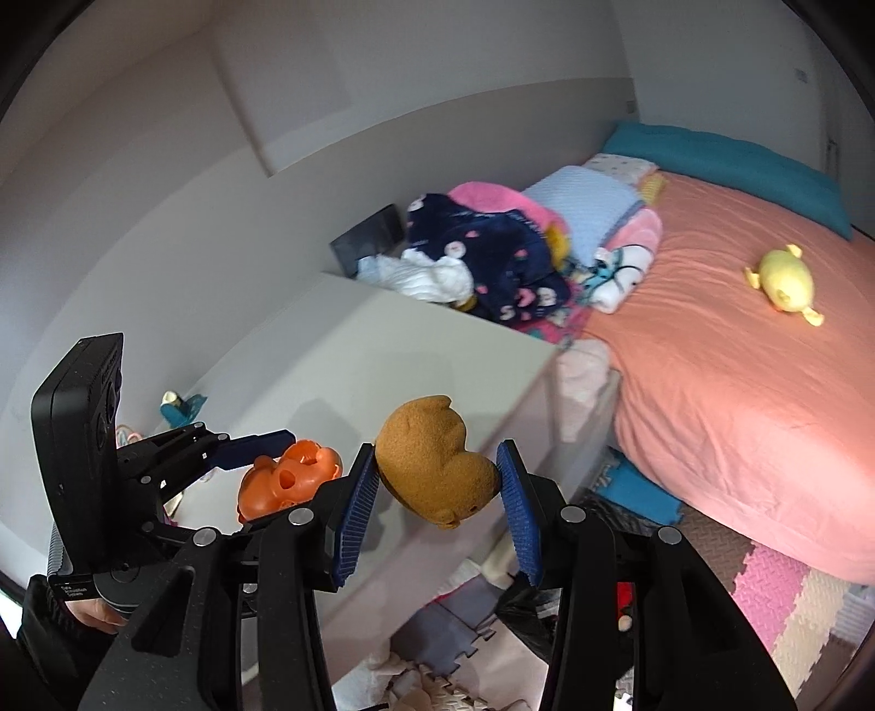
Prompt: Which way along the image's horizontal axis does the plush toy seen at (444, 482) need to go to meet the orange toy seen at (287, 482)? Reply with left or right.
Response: left

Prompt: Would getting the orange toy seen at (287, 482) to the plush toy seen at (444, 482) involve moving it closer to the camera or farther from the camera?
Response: closer

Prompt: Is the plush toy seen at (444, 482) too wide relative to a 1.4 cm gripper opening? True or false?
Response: true

